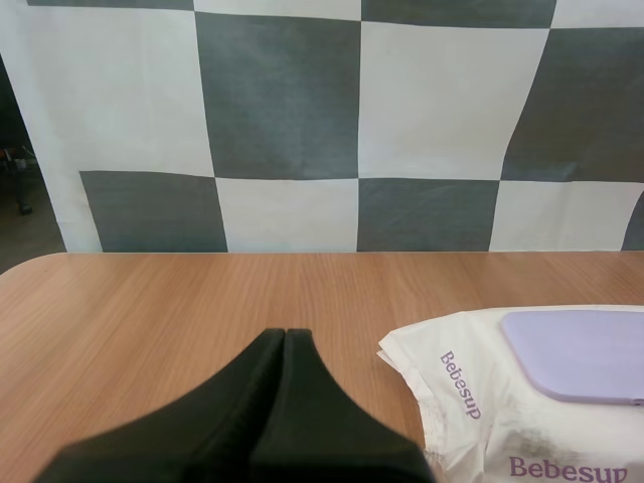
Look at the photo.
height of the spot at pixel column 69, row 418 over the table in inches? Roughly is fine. 0
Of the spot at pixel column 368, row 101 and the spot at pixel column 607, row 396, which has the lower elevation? spot at pixel column 607, row 396
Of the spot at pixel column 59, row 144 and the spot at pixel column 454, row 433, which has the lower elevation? spot at pixel column 454, row 433
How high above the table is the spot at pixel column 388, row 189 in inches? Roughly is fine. 3
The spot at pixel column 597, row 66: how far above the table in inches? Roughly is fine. 8
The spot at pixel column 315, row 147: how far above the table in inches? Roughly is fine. 5
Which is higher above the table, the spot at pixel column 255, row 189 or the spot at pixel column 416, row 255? spot at pixel column 255, row 189
